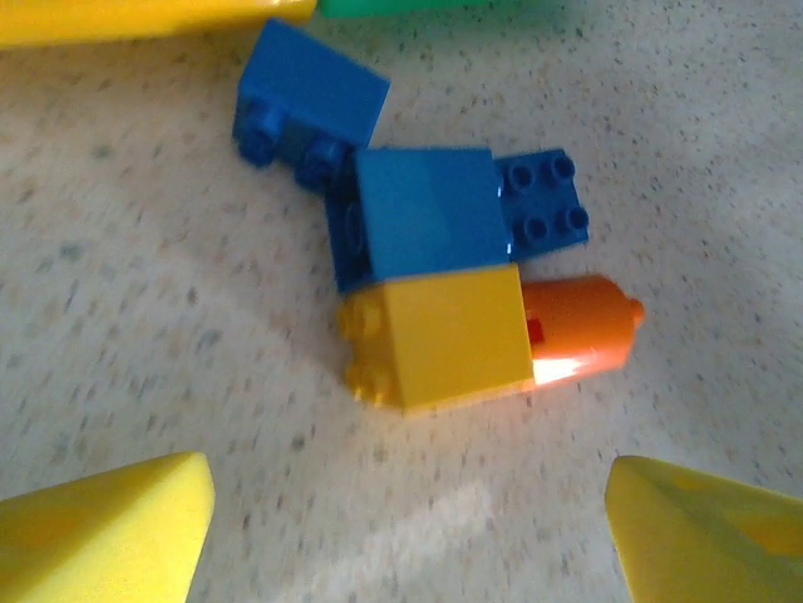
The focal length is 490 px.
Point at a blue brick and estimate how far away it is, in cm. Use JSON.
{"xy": [410, 212], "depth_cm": 11.8}
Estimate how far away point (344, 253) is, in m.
0.136
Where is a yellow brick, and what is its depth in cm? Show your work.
Location: (439, 339)
Opposite edges: (425, 277), (444, 405)
Apparent size = sqrt((444 - 425)**2 + (405 - 277)**2) = 129 px
Real size ~ 3.1 cm
Distance = focal length * real size / apparent size = 490 * 3.1 / 129 = 11.8 cm
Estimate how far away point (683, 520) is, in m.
0.069
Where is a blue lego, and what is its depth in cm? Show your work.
Location: (310, 103)
Opposite edges: (241, 80), (369, 139)
Apparent size = sqrt((369 - 241)**2 + (139 - 80)**2) = 141 px
Real size ~ 3.1 cm
Distance = focal length * real size / apparent size = 490 * 3.1 / 141 = 10.8 cm
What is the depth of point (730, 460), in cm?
19.8
